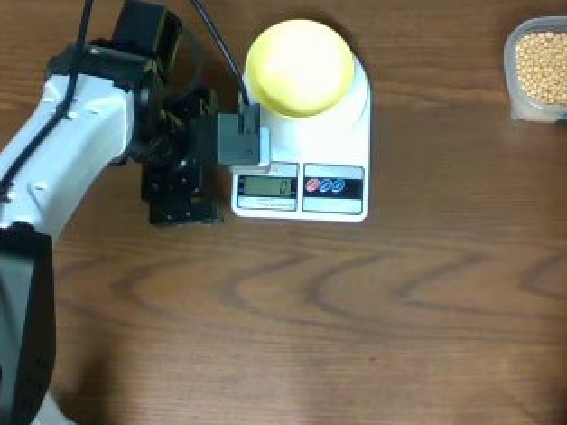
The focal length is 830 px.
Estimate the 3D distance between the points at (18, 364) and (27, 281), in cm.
4.9
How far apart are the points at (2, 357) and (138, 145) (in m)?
0.30
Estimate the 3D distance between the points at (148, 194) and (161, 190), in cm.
1.4
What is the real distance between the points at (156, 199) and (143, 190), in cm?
1.7
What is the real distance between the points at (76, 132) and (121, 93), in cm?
6.2
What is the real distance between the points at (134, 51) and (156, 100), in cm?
5.7
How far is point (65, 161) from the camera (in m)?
0.54
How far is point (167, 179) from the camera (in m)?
0.79
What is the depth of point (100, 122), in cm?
58.4
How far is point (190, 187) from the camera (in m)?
0.78
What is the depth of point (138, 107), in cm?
64.7
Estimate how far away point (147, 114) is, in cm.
65.6
